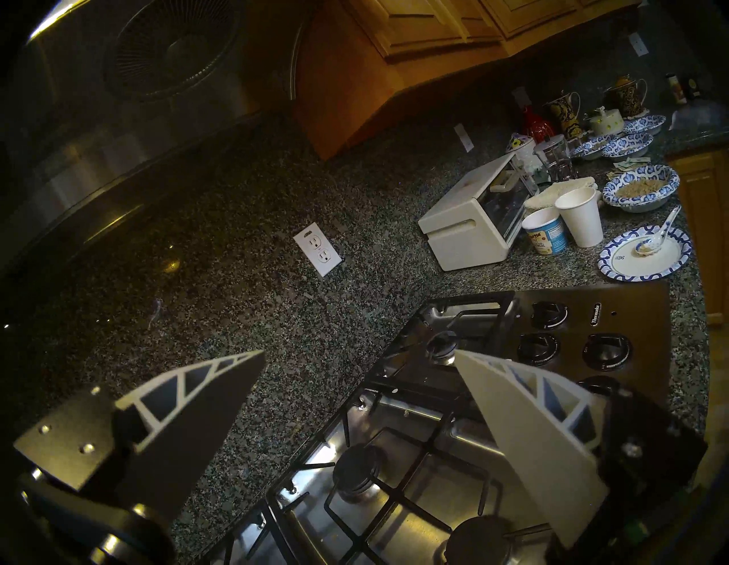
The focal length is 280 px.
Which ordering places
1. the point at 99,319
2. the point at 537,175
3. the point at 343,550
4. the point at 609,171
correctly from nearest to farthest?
the point at 343,550 → the point at 99,319 → the point at 609,171 → the point at 537,175

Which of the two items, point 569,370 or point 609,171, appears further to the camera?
point 609,171

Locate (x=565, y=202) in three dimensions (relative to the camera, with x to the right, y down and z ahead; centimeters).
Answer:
(44.8, -16.9, 55.0)

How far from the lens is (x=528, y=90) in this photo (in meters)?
1.25

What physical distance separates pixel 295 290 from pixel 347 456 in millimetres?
336

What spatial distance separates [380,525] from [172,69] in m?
0.68

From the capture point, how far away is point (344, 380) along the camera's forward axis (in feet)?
2.09

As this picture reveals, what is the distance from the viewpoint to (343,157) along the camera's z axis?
2.321ft

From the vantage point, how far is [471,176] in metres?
0.89

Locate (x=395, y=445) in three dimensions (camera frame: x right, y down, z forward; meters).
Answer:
(0.057, 0.260, 0.417)

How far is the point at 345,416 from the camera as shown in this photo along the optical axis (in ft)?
1.74

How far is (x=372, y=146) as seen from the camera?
2.514ft

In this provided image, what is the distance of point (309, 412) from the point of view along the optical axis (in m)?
0.58

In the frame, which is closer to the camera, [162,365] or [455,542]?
[455,542]

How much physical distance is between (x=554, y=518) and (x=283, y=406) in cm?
57.9

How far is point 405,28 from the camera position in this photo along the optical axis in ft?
1.51

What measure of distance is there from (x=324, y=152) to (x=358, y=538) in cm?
72.7
